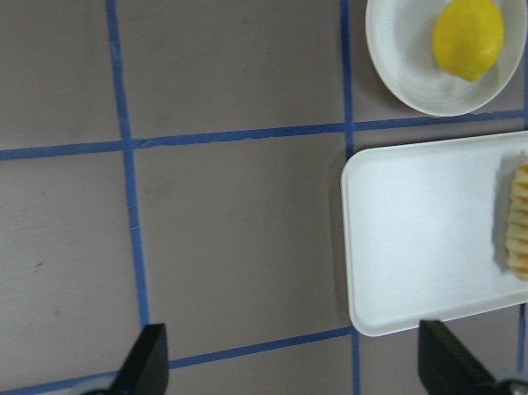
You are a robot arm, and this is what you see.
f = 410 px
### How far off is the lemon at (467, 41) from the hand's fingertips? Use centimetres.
37.3 cm.

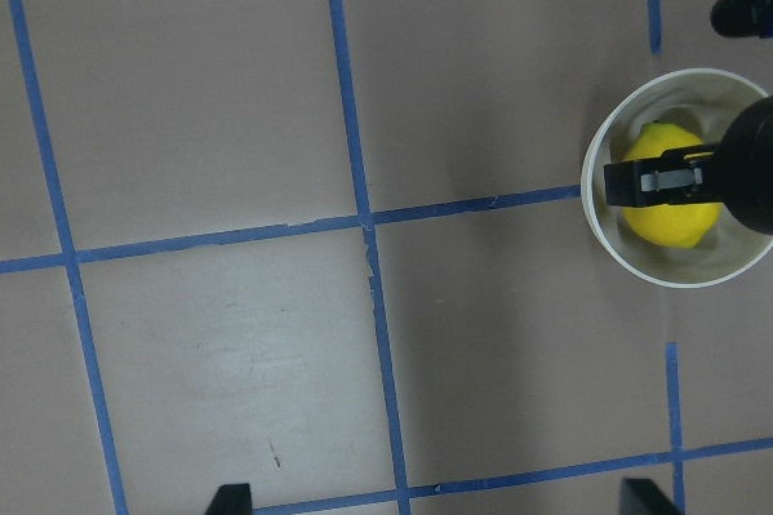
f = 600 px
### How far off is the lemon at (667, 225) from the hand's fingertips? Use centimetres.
34.5 cm.

